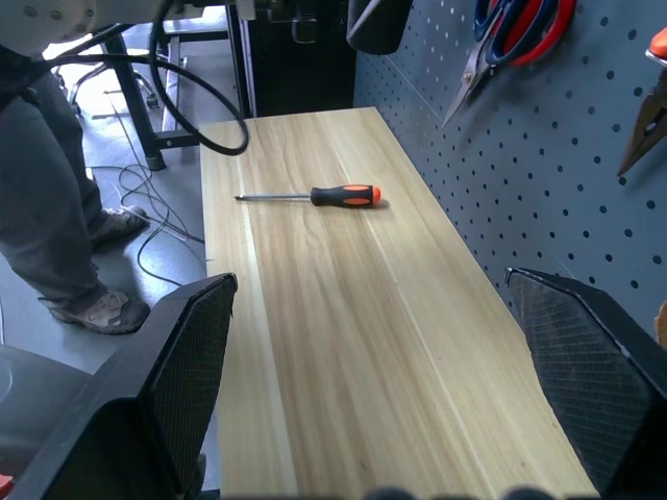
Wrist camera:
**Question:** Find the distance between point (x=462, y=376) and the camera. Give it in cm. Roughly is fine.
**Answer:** 35

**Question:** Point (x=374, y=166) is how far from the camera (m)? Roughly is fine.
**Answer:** 0.56

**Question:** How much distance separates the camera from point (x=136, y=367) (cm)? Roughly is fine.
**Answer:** 6

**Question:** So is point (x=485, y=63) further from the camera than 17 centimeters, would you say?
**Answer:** Yes

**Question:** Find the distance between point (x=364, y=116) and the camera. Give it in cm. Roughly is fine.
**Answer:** 65

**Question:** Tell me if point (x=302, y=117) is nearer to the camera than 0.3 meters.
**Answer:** No

